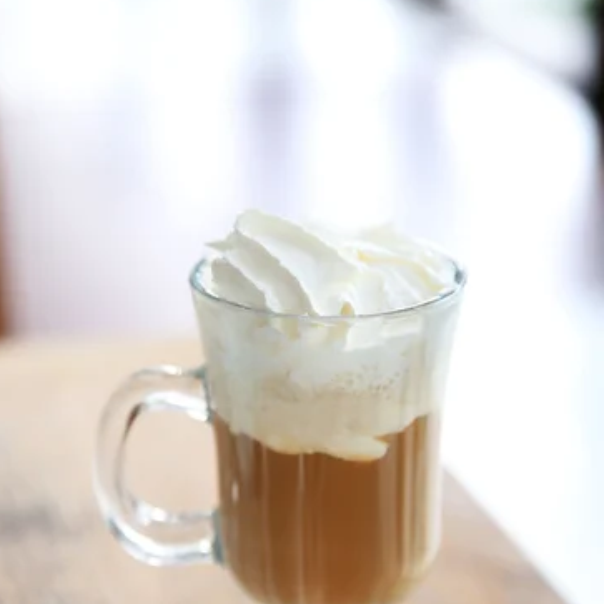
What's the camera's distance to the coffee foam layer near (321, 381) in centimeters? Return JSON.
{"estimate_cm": 59.0}
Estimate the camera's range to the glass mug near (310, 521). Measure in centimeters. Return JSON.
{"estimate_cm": 61.1}
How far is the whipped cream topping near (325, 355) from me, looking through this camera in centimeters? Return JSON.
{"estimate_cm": 58.6}
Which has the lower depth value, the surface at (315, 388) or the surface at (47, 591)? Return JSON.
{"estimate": "surface at (315, 388)"}
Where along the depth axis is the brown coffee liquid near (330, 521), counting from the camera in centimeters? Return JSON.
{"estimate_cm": 61.0}
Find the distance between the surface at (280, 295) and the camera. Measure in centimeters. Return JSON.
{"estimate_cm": 59.7}
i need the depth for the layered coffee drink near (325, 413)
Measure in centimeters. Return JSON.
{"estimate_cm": 59.4}
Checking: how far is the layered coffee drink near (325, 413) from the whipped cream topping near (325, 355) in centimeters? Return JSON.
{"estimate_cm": 1.7}
